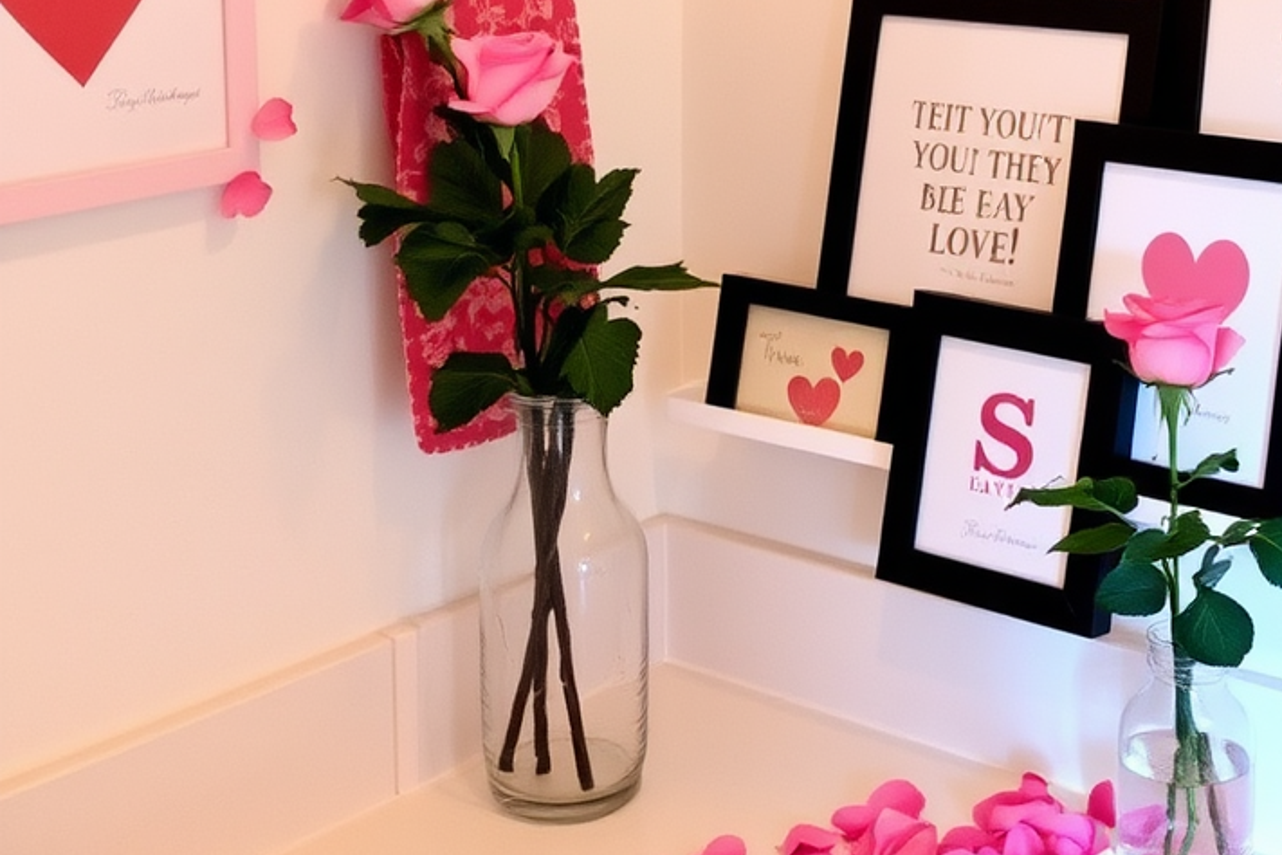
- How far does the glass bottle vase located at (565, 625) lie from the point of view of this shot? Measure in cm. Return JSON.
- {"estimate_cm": 156.0}
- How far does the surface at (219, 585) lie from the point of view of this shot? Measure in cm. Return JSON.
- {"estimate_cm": 153.3}
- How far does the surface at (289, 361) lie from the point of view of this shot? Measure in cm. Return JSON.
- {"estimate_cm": 155.7}
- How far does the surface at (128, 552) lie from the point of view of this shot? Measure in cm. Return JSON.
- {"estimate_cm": 149.0}
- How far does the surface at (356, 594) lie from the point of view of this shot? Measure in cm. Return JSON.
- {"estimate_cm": 160.3}
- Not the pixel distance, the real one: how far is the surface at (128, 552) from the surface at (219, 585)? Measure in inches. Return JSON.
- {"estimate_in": 2.3}
